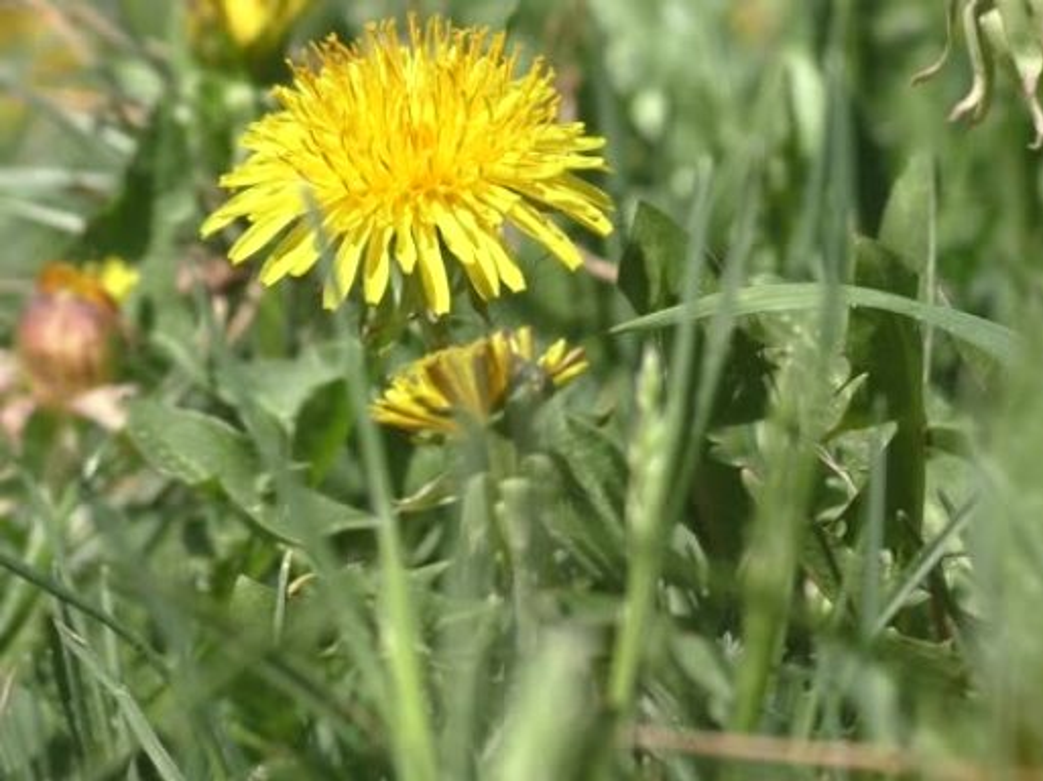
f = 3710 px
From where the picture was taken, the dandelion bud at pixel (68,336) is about 39.8 cm away.
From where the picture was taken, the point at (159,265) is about 43.8 cm away.
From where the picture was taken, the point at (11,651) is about 34.8 cm away.
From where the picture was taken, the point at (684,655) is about 28.7 cm away.
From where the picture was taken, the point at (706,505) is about 33.1 cm away.
